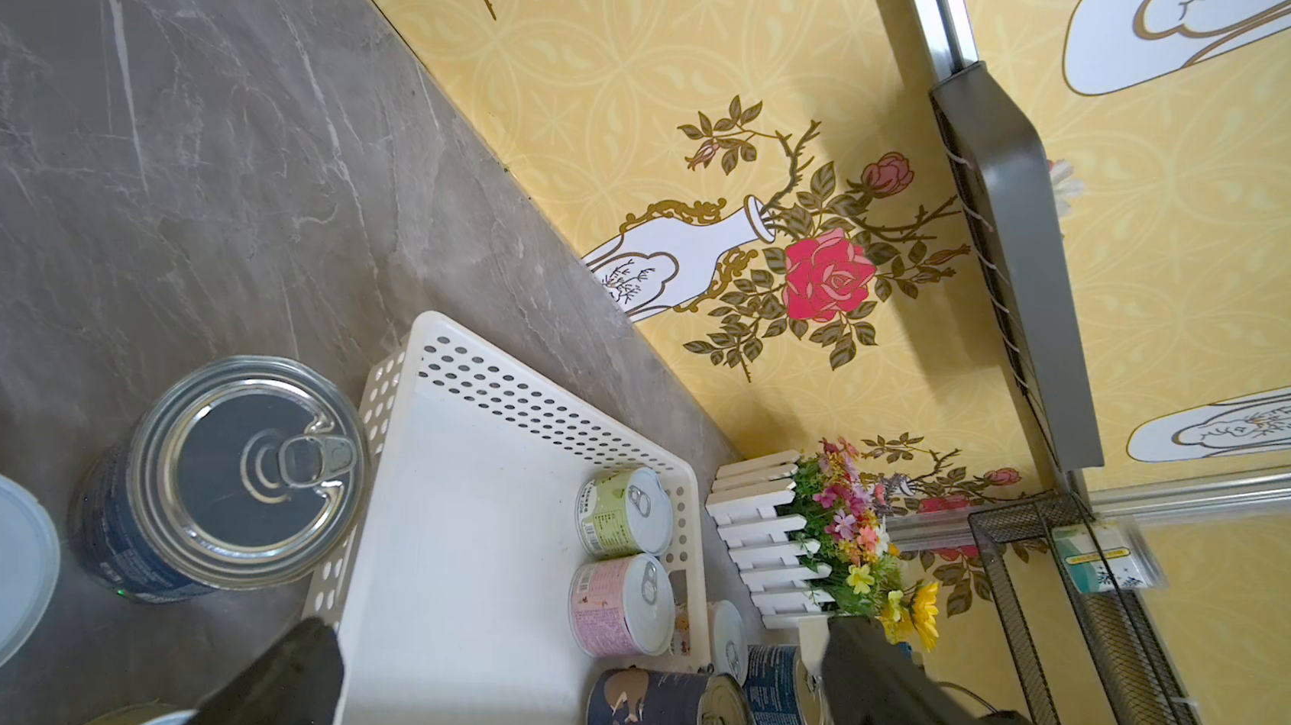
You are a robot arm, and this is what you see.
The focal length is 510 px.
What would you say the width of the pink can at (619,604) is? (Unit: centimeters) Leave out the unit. 9.3
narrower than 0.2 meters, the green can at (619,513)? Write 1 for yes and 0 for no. 1
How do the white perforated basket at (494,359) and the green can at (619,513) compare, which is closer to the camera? white perforated basket
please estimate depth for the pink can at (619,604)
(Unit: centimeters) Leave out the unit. 42.6
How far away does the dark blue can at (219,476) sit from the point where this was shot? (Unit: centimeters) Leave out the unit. 19.1
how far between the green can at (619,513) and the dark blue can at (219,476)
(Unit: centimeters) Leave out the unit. 33.7
